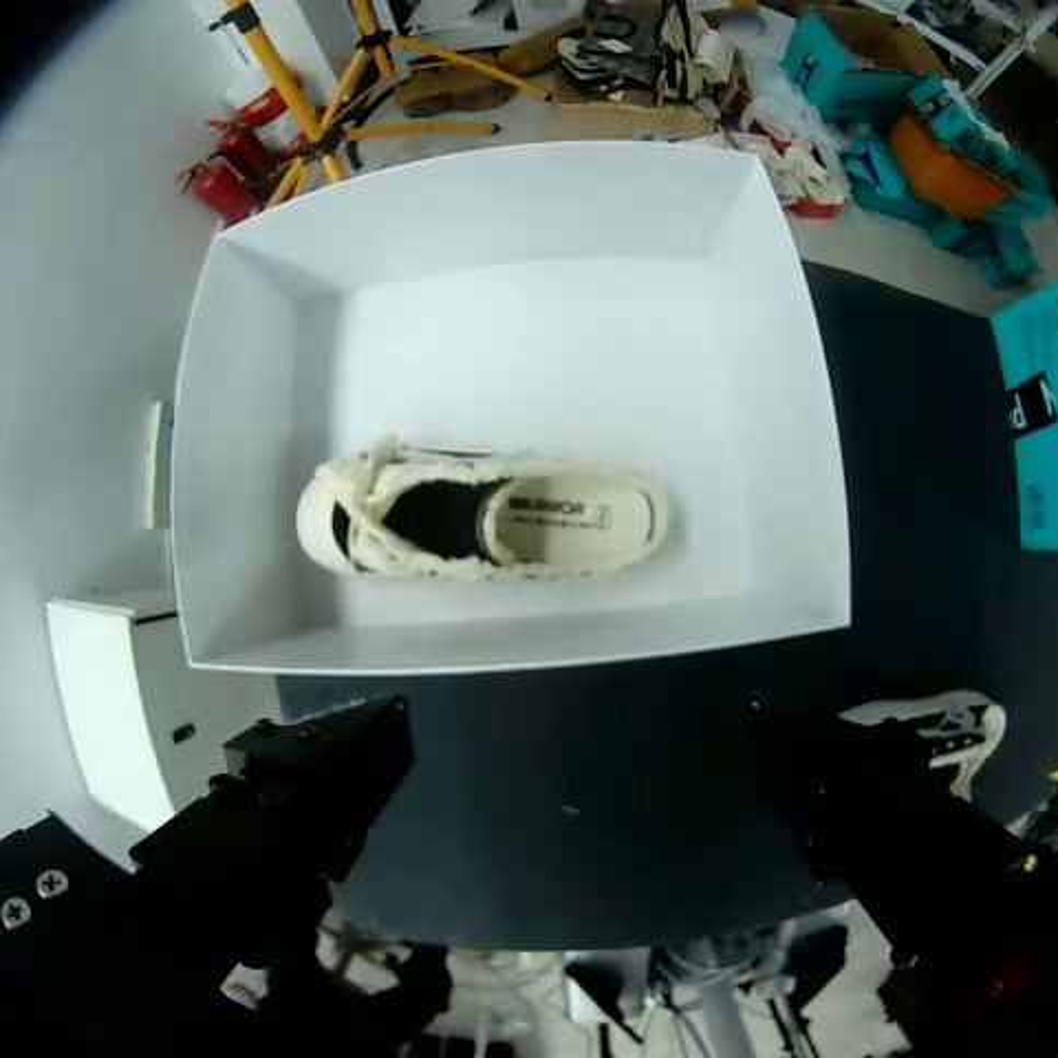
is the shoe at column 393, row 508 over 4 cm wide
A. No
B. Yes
B
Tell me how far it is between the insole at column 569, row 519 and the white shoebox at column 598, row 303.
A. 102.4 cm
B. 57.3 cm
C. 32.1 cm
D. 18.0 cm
D
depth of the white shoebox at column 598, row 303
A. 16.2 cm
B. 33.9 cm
B
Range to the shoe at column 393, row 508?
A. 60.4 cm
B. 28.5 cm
B
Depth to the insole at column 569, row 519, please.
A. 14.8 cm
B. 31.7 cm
B
